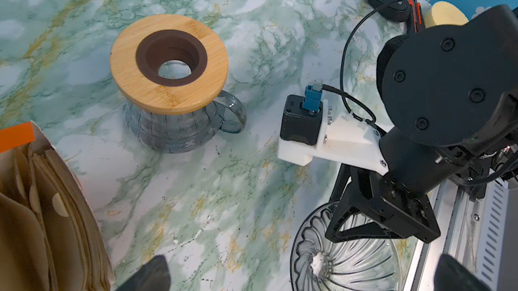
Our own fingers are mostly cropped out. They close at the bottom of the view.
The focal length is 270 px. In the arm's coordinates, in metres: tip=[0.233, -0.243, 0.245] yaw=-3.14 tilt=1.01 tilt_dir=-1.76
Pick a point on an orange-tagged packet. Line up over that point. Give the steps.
Orange-tagged packet: pixel (16, 232)
Going straight down, the gripper lands at: (233, 275)
Gap right in the picture ≈ -0.161 m
Gap up in the picture ≈ 0.026 m
Picture right, in the arm's axes = (cos(yaw), sin(yaw)) = (cos(-3.14), sin(-3.14)) = (-1.000, -0.002)
Picture up, in the arm's axes = (-sin(yaw), cos(yaw)) = (0.002, -1.000)
Move = gap right * picture right + gap up * picture up = -0.161 * (-1.000, -0.002) + 0.026 * (0.002, -1.000) = (0.161, -0.026) m
Target = tip + move = (0.233, -0.243) + (0.161, -0.026) = (0.394, -0.269) m
Distance to move = sqrt(0.161^2 + (-0.026)^2) = 0.163 m
Lined up already (within 0.02 m)? 0.163 >= 0.02, so no
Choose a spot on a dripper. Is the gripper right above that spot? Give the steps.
Dripper: pixel (345, 278)
Going straight down, the gripper lands at: (233, 275)
Gap right in the picture ≈ 0.119 m
Gap up in the picture ≈ -0.003 m
Picture right, in the arm's axes = (cos(yaw), sin(yaw)) = (cos(-3.14), sin(-3.14)) = (-1.000, -0.002)
Picture up, in the arm's axes = (-sin(yaw), cos(yaw)) = (0.002, -1.000)
Move = gap right * picture right + gap up * picture up = 0.119 * (-1.000, -0.002) + (-0.003) * (0.002, -1.000) = (-0.119, 0.003) m
Target = tip + move = (0.233, -0.243) + (-0.119, 0.003) = (0.114, -0.240) m
Distance to move = sqrt((-0.119)^2 + 0.003^2) = 0.119 m
Lined up (within 0.02 m)? 0.119 >= 0.02, so no
